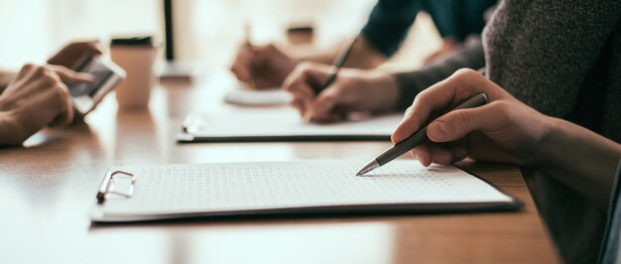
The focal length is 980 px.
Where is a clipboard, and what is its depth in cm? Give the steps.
Location: (290, 191)
Edges: (99, 194), (516, 199)
Apparent span = sqrt((516 - 99)**2 + (199 - 194)**2) = 417 px
True span ~ 33.4 cm
Distance = focal length * true span / apparent span = 980 * 33.4 / 417 = 78.5 cm
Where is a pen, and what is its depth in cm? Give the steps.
Location: (416, 138)
Edges: (356, 175), (486, 95)
Apparent span = sqrt((486 - 356)**2 + (175 - 95)**2) = 153 px
True span ~ 13.4 cm
Distance = focal length * true span / apparent span = 980 * 13.4 / 153 = 85.8 cm
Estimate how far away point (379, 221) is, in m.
0.740
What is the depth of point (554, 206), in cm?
108.5
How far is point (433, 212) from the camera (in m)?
0.754
